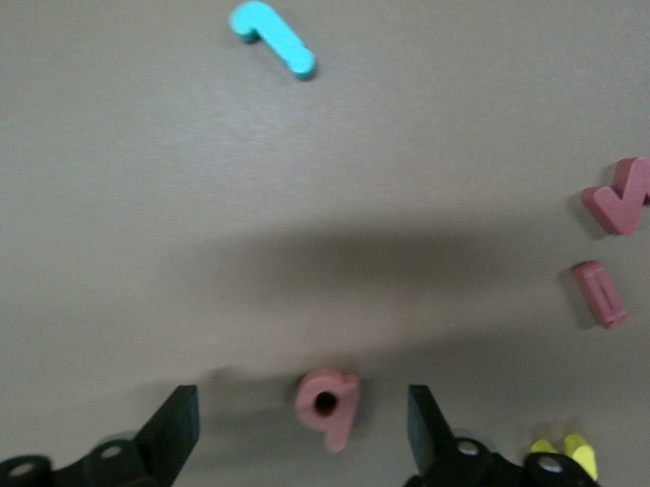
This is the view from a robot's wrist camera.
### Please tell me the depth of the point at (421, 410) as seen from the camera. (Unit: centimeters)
Roughly 12.9 centimeters from the viewpoint.

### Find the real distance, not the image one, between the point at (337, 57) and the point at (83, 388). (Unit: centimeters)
~17.4 centimeters

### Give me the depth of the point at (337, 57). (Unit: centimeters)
Somewhere near 14.9 centimeters.

